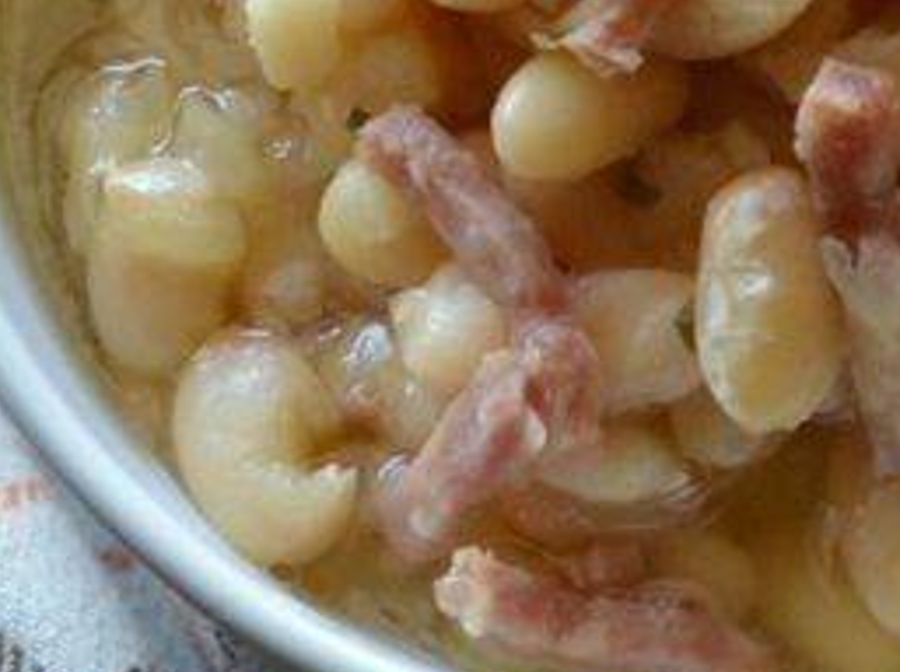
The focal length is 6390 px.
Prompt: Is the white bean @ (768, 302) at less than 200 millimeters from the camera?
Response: no

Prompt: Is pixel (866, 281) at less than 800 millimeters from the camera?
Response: yes

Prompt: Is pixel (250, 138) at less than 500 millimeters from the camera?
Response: yes

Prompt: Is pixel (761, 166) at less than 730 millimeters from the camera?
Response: yes

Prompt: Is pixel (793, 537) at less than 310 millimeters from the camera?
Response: no

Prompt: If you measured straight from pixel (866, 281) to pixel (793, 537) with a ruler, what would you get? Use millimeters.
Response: 22

